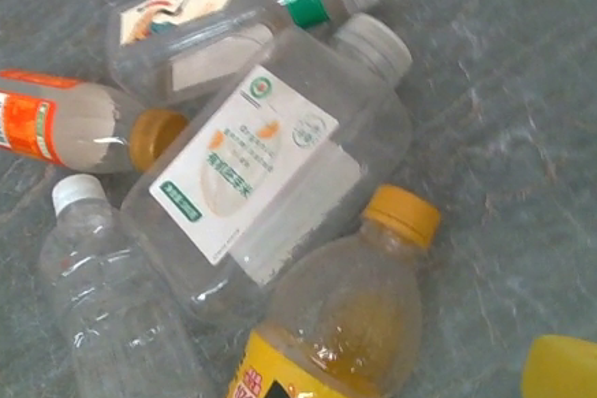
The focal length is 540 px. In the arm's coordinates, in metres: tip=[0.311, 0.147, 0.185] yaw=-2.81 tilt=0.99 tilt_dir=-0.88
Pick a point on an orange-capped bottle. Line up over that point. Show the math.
Orange-capped bottle: pixel (327, 383)
Spot straight below the gripper: (443, 390)
Error right in the picture ~ -0.031 m
Error up in the picture ~ 0.001 m
Picture right, in the arm's axes = (cos(yaw), sin(yaw)) = (cos(-2.81), sin(-2.81)) = (-0.946, -0.326)
Picture up, in the arm's axes = (-sin(yaw), cos(yaw)) = (0.326, -0.946)
Move = error right * picture right + error up * picture up = -0.031 * (-0.946, -0.326) + 0.001 * (0.326, -0.946) = (0.030, 0.009) m
Target = tip + move = (0.311, 0.147) + (0.030, 0.009) = (0.341, 0.156) m
Distance to move = sqrt(0.030**2 + 0.009**2) = 0.031 m
Lined up to begin with (within 0.02 m)? 0.031 >= 0.02, so no
